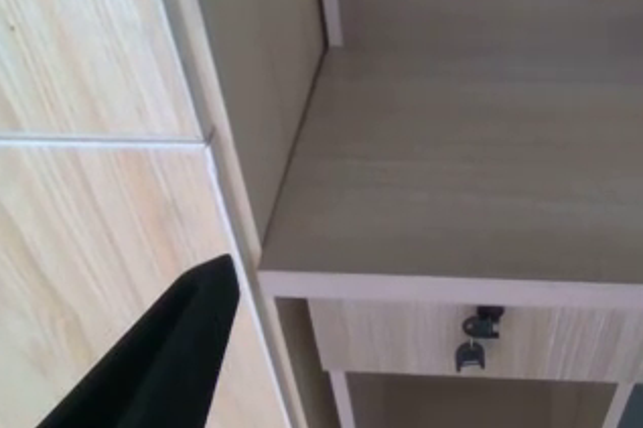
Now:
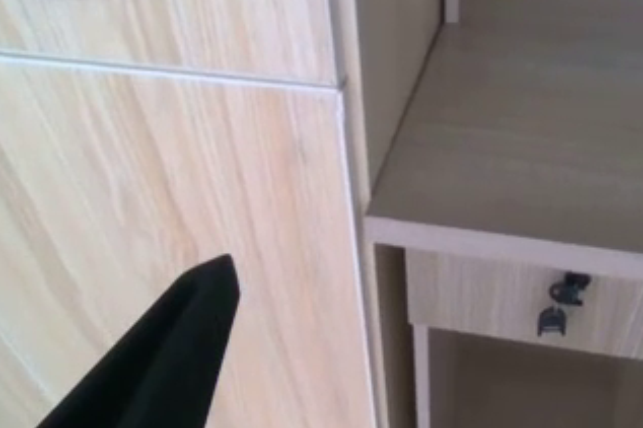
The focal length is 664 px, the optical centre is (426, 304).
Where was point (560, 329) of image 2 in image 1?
[479, 362]
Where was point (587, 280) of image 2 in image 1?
[500, 312]
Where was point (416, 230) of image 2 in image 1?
[316, 280]
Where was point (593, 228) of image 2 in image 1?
[499, 257]
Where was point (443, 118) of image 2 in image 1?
[334, 152]
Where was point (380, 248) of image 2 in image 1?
[280, 302]
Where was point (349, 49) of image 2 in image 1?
[212, 99]
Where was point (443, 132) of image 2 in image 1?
[335, 168]
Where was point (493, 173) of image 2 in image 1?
[392, 207]
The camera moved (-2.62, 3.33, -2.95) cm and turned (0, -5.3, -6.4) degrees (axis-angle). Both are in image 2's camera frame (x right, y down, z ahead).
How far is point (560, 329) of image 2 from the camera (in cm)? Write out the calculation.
Same point in image 1: (479, 362)
Lens distortion: small
With the camera's turn undone = (479, 362) rotated by (0, 5.3, 6.4) degrees = (534, 372)
Disparity in y = 372 − 329 = 43 px
Pixels from centre = 372 − 304 = 68 px
Depth = (focal length × move down − pixels from centre × move ahead) / disparity = (664 × 3.33 − 68 × (-2.95)) / 43 = (2211.12 − (-200.6)) / 43 = 2411.72 / 43 = 56.1 cm
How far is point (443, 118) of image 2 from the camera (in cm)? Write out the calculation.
Same point in image 1: (334, 152)
Lens distortion: small
With the camera's turn undone = (334, 152) rotated by (0, 5.3, 6.4) degrees = (413, 147)
Disparity in x = 413 − 443 = -30 px
Pixels from centre = 413 − 426 = -13 px
Depth = (focal length × move right − pixels from centre × move ahead) / disparity = (664 × (-2.62) − (-13) × (-2.95)) / (-30) = (-1739.68 − 38.35) / (-30) = -1778.03 / (-30) = 59.3 cm
